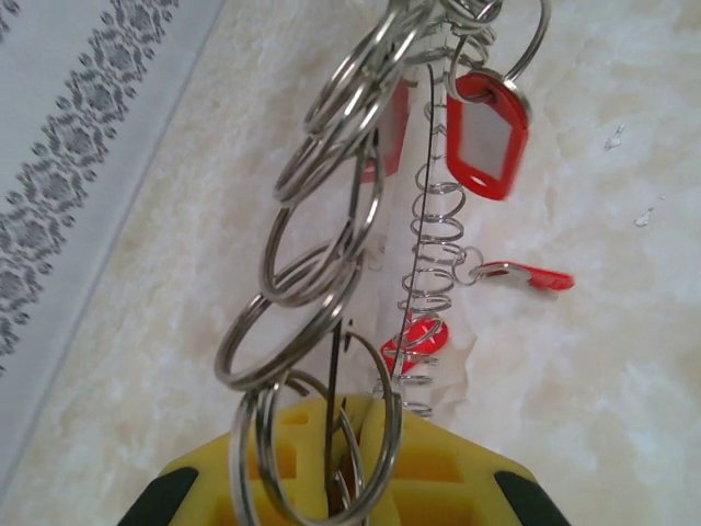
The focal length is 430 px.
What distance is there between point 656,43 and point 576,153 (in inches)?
3.10

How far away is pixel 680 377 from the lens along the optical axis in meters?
0.190

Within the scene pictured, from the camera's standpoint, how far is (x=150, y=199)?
499mm

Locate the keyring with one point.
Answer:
(433, 269)

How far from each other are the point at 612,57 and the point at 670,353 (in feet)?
0.590

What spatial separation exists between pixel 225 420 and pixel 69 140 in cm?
38.6

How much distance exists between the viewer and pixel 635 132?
0.237 m

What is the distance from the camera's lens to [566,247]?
9.29 inches

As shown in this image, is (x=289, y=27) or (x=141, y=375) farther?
(x=289, y=27)

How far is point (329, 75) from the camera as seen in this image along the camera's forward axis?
1.319 ft

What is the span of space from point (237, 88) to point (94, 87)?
0.178 m

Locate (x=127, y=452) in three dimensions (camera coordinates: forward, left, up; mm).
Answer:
(368, 186, -160)

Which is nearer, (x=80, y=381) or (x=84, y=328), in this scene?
(x=80, y=381)

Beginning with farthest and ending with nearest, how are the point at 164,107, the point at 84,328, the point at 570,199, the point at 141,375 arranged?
the point at 164,107 → the point at 84,328 → the point at 141,375 → the point at 570,199

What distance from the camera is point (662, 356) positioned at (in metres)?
0.196

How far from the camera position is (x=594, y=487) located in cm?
19.3

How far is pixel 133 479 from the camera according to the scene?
0.354m

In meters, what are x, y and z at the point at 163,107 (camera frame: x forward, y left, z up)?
(0.569, 0.238, 0.211)
